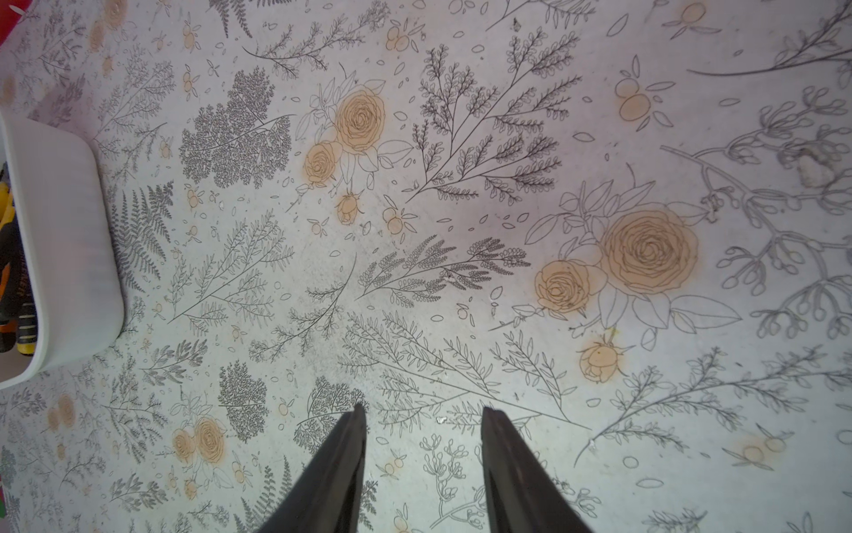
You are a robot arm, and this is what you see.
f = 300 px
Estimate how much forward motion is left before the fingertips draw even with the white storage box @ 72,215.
21.1 centimeters

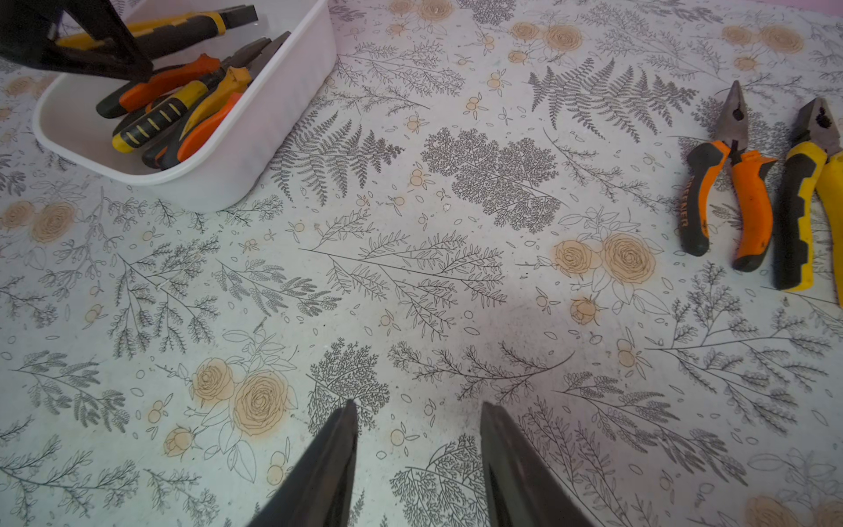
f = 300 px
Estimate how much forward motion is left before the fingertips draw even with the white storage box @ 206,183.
15.5 centimeters

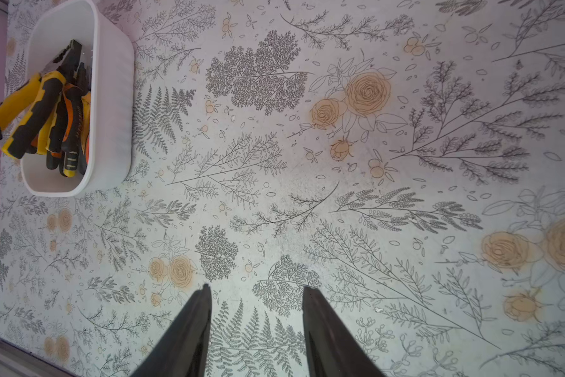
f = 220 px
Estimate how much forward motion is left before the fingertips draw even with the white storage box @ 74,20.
31.7 centimeters

